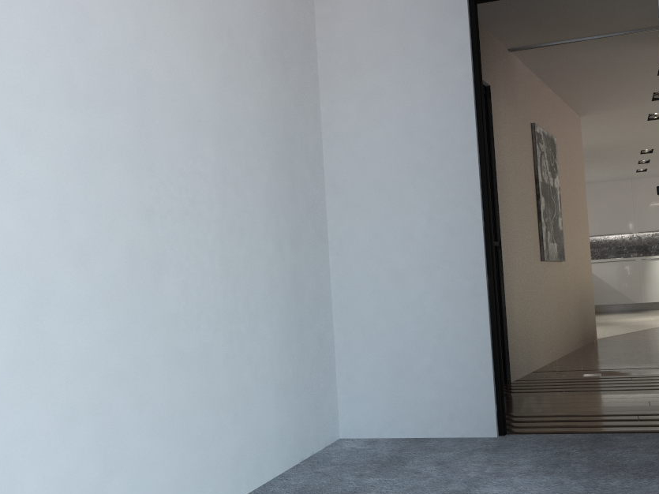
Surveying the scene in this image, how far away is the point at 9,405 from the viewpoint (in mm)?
1669

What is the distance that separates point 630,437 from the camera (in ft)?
9.22

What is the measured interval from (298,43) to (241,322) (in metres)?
1.40

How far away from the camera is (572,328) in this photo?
252 inches

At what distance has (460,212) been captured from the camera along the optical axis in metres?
3.17

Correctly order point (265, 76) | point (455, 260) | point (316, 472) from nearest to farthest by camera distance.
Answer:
point (316, 472) < point (265, 76) < point (455, 260)

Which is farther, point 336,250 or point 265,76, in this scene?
point 336,250

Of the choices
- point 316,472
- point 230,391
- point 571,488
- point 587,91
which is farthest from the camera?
point 587,91

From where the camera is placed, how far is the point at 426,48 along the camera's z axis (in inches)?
128

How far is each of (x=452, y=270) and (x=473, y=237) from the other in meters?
0.18

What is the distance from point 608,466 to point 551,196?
12.7ft

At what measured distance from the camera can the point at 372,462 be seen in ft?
9.25

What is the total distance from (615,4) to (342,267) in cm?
272

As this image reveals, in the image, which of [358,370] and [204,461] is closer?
[204,461]

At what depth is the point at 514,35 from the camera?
16.4ft

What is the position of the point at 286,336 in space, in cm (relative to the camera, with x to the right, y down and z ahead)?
(-18, 37, 293)

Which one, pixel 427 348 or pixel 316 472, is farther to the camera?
pixel 427 348

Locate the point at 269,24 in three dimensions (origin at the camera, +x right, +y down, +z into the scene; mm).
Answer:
(-247, -941, 3023)

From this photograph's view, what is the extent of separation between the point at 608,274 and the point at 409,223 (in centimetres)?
1032

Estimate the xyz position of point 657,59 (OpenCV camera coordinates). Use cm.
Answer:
(277, -159, 558)

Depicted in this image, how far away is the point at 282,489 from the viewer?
8.39 ft

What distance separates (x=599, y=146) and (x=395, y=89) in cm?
688

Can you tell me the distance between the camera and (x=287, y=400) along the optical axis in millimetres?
2894
